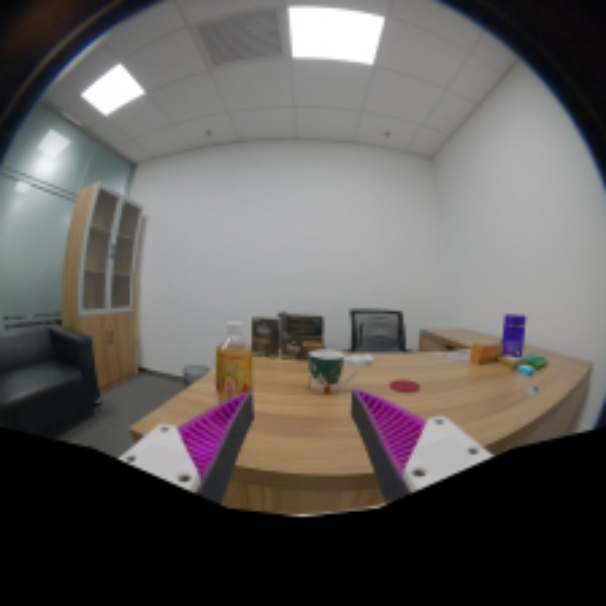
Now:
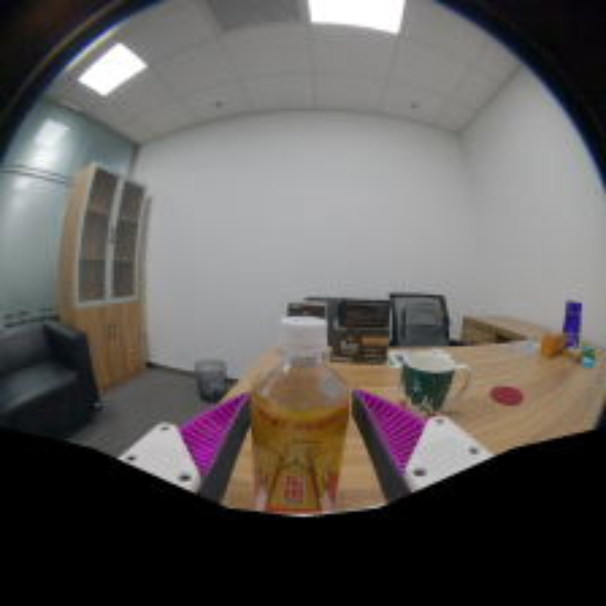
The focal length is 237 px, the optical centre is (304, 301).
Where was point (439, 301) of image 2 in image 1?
[397, 316]
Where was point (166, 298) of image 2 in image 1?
[158, 310]
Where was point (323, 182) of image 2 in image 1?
[298, 210]
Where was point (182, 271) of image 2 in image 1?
[173, 287]
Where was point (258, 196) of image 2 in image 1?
[241, 222]
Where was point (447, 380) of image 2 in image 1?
[334, 364]
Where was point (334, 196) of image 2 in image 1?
[307, 223]
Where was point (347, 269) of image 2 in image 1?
[317, 288]
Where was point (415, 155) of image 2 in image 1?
[384, 182]
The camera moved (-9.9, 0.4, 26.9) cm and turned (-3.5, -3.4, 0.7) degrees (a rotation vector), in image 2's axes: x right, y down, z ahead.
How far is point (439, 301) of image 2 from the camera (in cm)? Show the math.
Same point in image 1: (397, 316)
Lens distortion: too large to triangulate
Estimated depth ≈ 142.2 cm
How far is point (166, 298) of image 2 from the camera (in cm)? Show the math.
Same point in image 1: (158, 310)
Lens distortion: too large to triangulate
Estimated depth ≈ 188.8 cm
